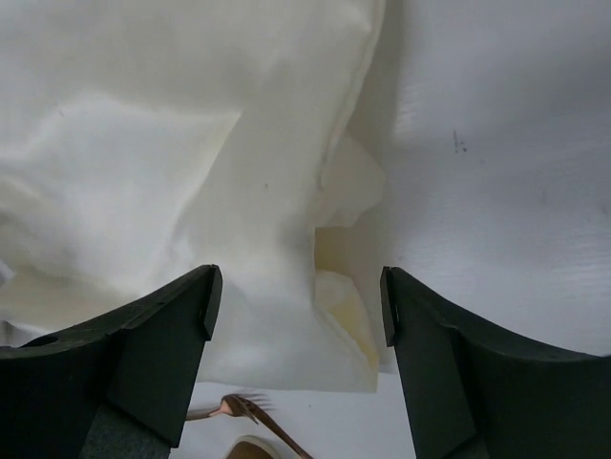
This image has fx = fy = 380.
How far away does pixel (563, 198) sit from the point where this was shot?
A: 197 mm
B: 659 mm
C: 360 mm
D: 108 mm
A
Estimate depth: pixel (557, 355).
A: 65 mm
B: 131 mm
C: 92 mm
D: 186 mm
A
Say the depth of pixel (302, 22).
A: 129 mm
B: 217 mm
B
